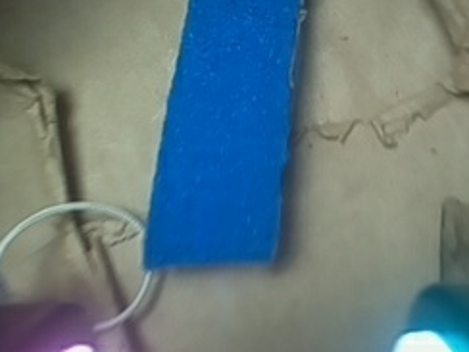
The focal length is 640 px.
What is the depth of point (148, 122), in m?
0.162
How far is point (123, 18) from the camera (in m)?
0.167
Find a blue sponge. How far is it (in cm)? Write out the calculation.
Position in the image: (216, 199)
Edges: (167, 108), (291, 121)
Size in pixels = √((291 - 167)² + (121 - 108)²) = 125 px
Actual size ≈ 2.8 cm
Distance = focal length × actual size / size in pixels = 640 × 2.8 / 125 = 14.3 cm
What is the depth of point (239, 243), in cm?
13.7
